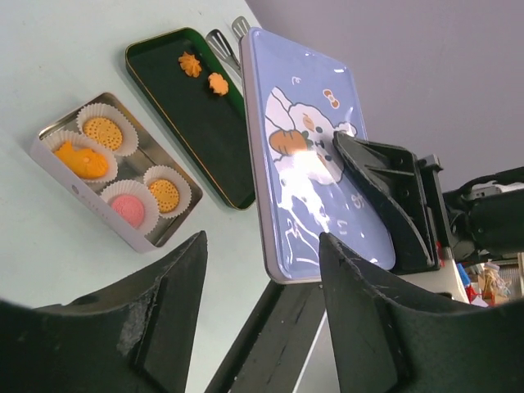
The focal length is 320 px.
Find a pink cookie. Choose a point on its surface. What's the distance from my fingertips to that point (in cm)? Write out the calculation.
Where the fingertips would meet: pixel (260, 237), depth ≈ 14.9 cm
Pink cookie: pixel (126, 205), depth ≈ 42.5 cm
Ahead = object depth - fingertip depth = 42.5 - 14.9 = 27.6 cm
Right of the fingertips ≈ -18.3 cm
Down from the fingertips ≈ -1.0 cm
Distance = sqrt(ahead^2 + right^2 + down^2) = sqrt(27.6^2 + (-18.3)^2 + (-1.0)^2) = 33.1 cm
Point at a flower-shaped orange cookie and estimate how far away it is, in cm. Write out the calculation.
Pixel: (190, 65)
Edges: (181, 56), (199, 73)
Apparent span = sqrt((199 - 181)^2 + (73 - 56)^2) = 25 px
Real span ≈ 4.2 cm
Distance from the camera = focal length * real span / apparent span = 320 * 4.2 / 25 = 53.8 cm
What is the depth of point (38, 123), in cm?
38.5
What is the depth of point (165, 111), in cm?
51.2
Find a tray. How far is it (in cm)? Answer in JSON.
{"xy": [150, 155], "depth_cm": 46.1}
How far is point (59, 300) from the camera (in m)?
0.356
